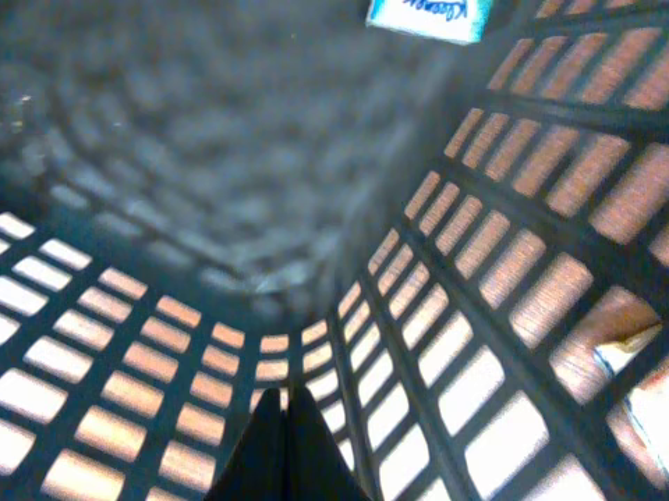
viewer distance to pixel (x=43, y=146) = 24.3 centimetres
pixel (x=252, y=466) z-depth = 6.2 centimetres
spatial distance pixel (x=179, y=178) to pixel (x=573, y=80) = 19.6 centimetres
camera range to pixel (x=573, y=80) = 18.0 centimetres
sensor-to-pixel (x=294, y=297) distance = 28.9 centimetres
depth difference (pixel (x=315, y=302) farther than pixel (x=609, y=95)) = 13.1 centimetres
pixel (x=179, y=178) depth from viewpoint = 25.5 centimetres
